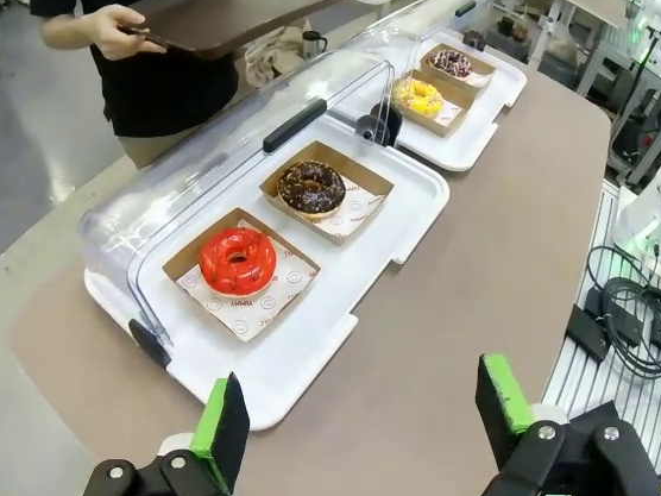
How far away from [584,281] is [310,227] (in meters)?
0.58

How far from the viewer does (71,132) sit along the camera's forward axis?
6.101 ft

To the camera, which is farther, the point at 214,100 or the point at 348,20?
the point at 348,20

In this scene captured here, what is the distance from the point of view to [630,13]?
6.213 ft

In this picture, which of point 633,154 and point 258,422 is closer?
point 258,422

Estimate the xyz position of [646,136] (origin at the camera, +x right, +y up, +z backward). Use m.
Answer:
(1.852, 0.653, -1.990)

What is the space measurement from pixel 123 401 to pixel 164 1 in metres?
0.63

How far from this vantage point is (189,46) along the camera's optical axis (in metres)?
0.52

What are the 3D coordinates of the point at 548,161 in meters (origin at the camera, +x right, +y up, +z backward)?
(0.415, 0.165, -0.738)

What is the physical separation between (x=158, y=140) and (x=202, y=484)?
93.0 centimetres

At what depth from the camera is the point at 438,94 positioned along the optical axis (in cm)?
75.2

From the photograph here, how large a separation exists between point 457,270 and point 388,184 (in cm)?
15.5

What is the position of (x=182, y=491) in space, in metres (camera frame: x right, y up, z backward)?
(-0.032, -0.054, -0.081)

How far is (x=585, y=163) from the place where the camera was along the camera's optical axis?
0.76 meters

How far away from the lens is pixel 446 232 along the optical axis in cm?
60.7

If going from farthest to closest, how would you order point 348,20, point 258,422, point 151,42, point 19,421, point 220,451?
point 348,20 > point 19,421 > point 151,42 > point 258,422 > point 220,451

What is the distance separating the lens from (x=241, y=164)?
37.7 centimetres

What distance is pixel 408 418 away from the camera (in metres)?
0.45

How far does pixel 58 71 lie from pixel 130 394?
8.493 feet

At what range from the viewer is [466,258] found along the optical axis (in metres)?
0.58

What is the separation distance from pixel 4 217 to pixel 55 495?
1218mm

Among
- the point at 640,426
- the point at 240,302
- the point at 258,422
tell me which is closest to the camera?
the point at 258,422

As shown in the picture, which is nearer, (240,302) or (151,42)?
(240,302)
